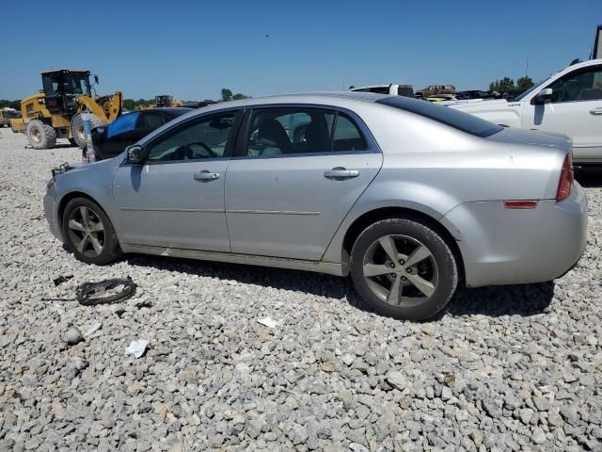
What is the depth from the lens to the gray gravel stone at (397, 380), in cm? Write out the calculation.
Opposite edges: (386, 380), (406, 380)
Physical size across the line of sight ≈ 11.7 cm
Size in pixels = 406 − 386 = 20 px
Focal length ≈ 480 px
Depth = focal length × physical size / size in pixels = 480 × 11.7 / 20 = 280.8 cm
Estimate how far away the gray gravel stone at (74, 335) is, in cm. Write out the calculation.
Opposite edges: (64, 341), (81, 332)
Physical size across the line of sight ≈ 13.5 cm
Size in pixels = √((81 − 64)² + (341 − 332)²) = 19 px
Depth = focal length × physical size / size in pixels = 480 × 13.5 / 19 = 341.1 cm
